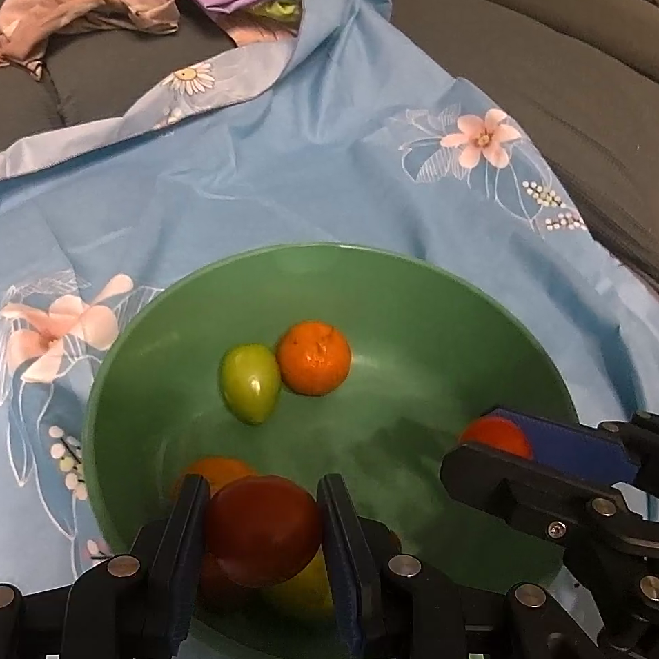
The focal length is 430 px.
Q1. Suppose you list the objects from nearest to farthest relative to the camera. Is the green fruit @ x=250, y=382 listed earlier than the red tomato @ x=266, y=529?
A: no B: yes
A1. A: no

Q2. Suppose you list the objects from nearest to farthest relative to the camera. Is the green fruit @ x=250, y=382 listed later than the red tomato @ x=266, y=529?
A: no B: yes
A2. B: yes

Q3. Sorting the red tomato @ x=266, y=529 and the green fruit @ x=250, y=382 by pixel row counted from the top, smallest first, which ends up first in the list: the red tomato @ x=266, y=529 or the green fruit @ x=250, y=382?
A: the green fruit B: the red tomato
A3. A: the green fruit

